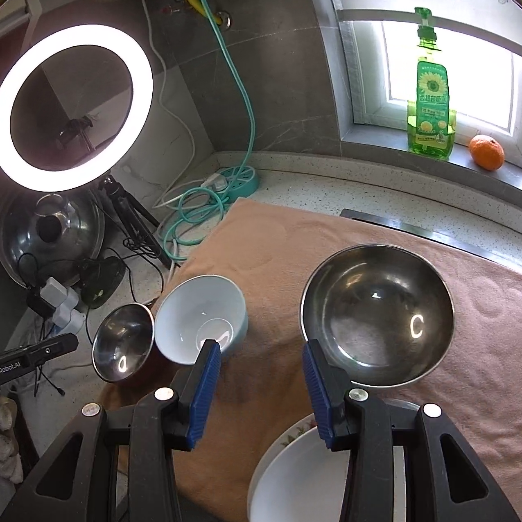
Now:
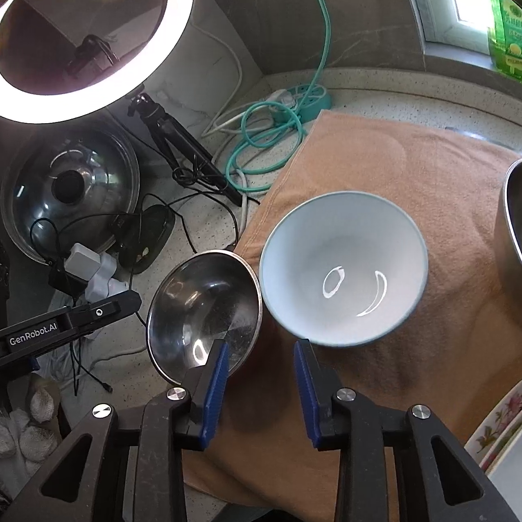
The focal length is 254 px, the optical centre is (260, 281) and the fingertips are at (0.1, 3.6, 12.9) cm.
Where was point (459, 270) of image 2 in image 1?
[292, 329]
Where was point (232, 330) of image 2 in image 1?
[143, 354]
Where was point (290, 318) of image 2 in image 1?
[167, 349]
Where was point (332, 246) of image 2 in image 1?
[204, 307]
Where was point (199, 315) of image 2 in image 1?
[126, 342]
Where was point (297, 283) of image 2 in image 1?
[180, 330]
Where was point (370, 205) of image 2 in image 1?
[226, 285]
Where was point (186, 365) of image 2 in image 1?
[114, 371]
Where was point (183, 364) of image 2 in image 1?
[112, 370]
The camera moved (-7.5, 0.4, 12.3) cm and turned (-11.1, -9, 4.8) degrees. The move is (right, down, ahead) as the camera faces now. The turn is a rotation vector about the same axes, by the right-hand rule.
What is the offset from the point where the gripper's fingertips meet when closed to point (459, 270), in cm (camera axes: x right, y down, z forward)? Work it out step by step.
Same point in image 1: (292, 329)
Lens distortion: too large to triangulate
Depth by eye ≈ 15.6 cm
Right of the camera ≈ 15.8 cm
Down from the camera ≈ -0.8 cm
From the fingertips = (right, down, depth) - fingertips = (15.8, -0.8, 15.6) - (0.1, 3.6, 12.9) = (15.7, -4.4, 2.7) cm
Between the fingers? no
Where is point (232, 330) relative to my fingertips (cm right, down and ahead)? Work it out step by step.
Same point in image 1: (143, 354)
Lens distortion: too large to triangulate
Depth by eye ≈ 19.9 cm
Right of the camera = (x - centre x) * depth / focal length = (232 - 260) * 19.9 / 254 = -2.2 cm
Down from the camera = (y - centre y) * depth / focal length = (330 - 281) * 19.9 / 254 = 3.8 cm
From the fingertips = (right, down, depth) - fingertips = (-2.2, 3.8, 19.9) - (0.1, 3.6, 12.9) = (-2.3, 0.2, 7.0) cm
Between the fingers? no
